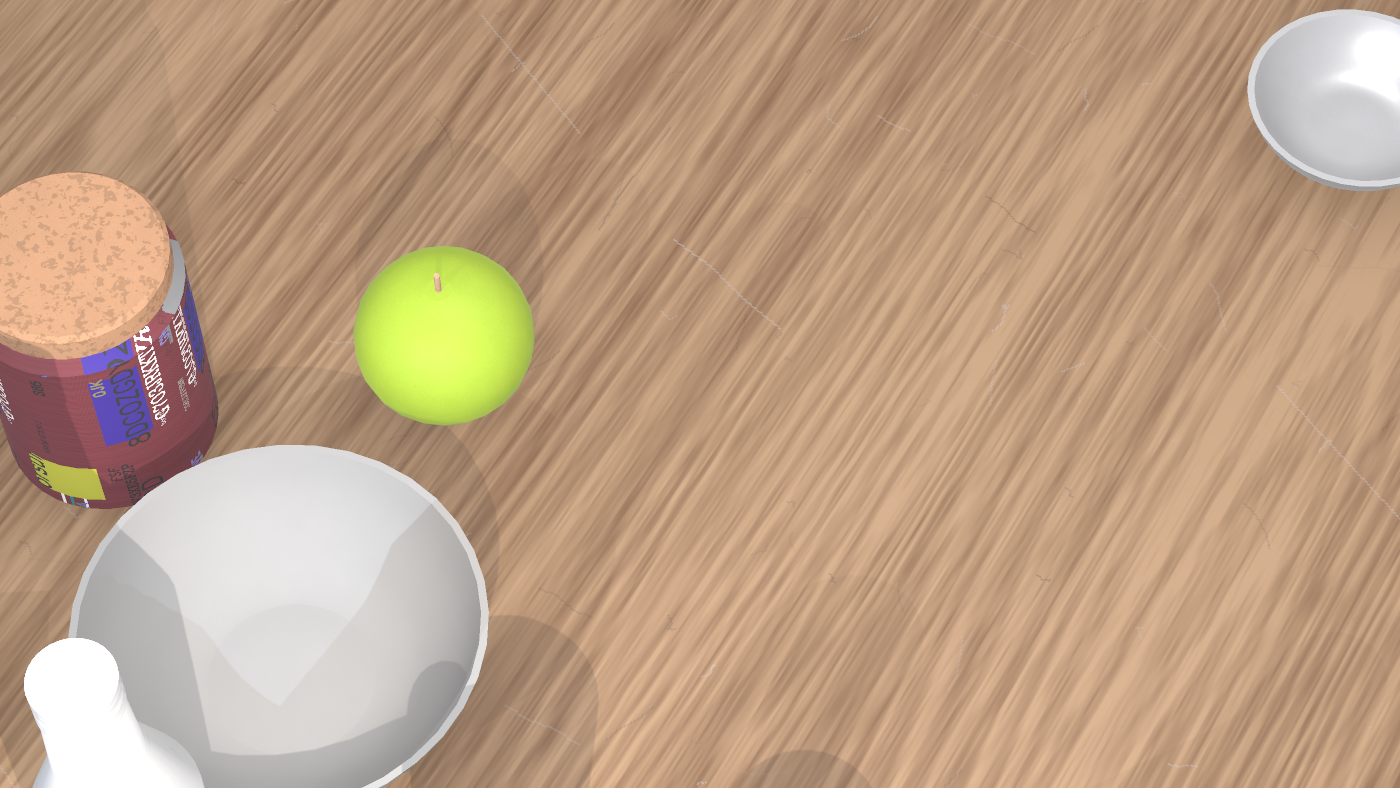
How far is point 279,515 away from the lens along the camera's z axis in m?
1.32

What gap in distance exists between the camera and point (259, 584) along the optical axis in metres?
1.33

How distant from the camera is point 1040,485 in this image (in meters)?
1.35

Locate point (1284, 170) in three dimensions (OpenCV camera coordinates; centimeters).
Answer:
(25.4, -9.7, 143.8)

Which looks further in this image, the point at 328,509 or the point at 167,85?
the point at 167,85

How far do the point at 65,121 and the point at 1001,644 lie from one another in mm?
476

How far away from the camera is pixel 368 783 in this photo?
4.118ft

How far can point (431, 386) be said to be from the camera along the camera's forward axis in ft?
4.34

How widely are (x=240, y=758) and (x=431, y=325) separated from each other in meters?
0.19

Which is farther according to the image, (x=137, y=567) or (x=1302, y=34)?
(x=1302, y=34)

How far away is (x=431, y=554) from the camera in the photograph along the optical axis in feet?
4.28

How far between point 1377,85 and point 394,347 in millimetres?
456

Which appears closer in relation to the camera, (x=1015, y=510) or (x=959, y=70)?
(x=1015, y=510)

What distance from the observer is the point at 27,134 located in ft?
4.76

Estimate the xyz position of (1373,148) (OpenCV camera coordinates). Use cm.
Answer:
(29.3, -10.7, 143.9)

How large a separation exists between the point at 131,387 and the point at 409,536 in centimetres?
12.4

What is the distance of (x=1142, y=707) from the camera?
1.30 metres
